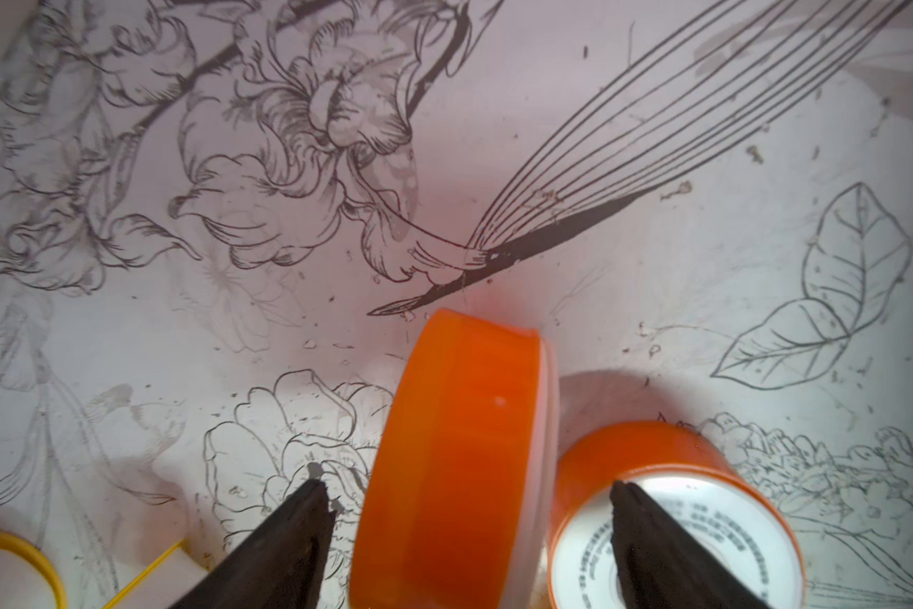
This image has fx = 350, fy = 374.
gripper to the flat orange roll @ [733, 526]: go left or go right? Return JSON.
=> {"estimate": "right"}
